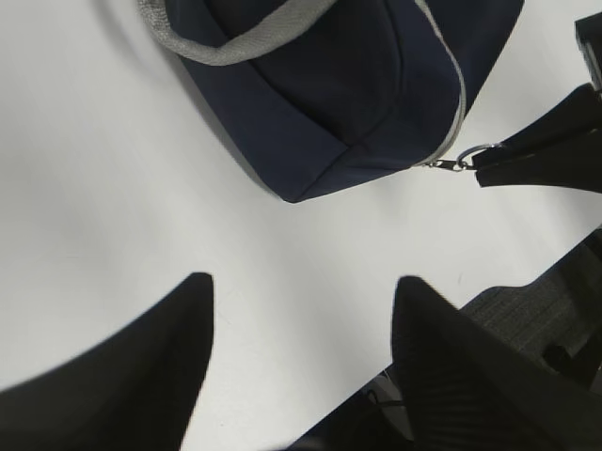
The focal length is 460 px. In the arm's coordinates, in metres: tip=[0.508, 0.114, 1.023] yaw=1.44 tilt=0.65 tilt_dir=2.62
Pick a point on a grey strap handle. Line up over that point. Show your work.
Grey strap handle: at (295, 16)
Where the gripper would land: (216, 325)
Offset right in the picture ≈ 0.013 m
Offset up in the picture ≈ 0.146 m
Picture right, in the arm's axes = (cos(yaw), sin(yaw)) = (cos(1.44), sin(1.44)) = (0.130, 0.991)
Picture up, in the arm's axes = (-sin(yaw), cos(yaw)) = (-0.991, 0.130)
Move = offset right × picture right + offset up × picture up = 0.013 × (0.130, 0.991) + 0.146 × (-0.991, 0.130) = (-0.143, 0.032) m
Target = tip + move = (0.508, 0.114) + (-0.143, 0.032) = (0.365, 0.146) m
Length of the move = √((-0.143)² + 0.032²) = 0.147 m
Lined up already (within 0.02 m)? 0.147 ≥ 0.02, so no
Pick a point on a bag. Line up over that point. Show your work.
Bag: at (341, 94)
Where the gripper would land: (216, 325)
Offset right in the picture ≈ 0.042 m
Offset up in the picture ≈ 0.118 m
Picture right, in the arm's axes = (cos(yaw), sin(yaw)) = (cos(1.44), sin(1.44)) = (0.130, 0.991)
Picture up, in the arm's axes = (-sin(yaw), cos(yaw)) = (-0.991, 0.130)
Move = offset right × picture right + offset up × picture up = 0.042 × (0.130, 0.991) + 0.118 × (-0.991, 0.130) = (-0.111, 0.057) m
Target = tip + move = (0.508, 0.114) + (-0.111, 0.057) = (0.397, 0.171) m
Length of the move = √((-0.111)² + 0.057²) = 0.125 m
Lined up already (within 0.02 m)? 0.125 ≥ 0.02, so no
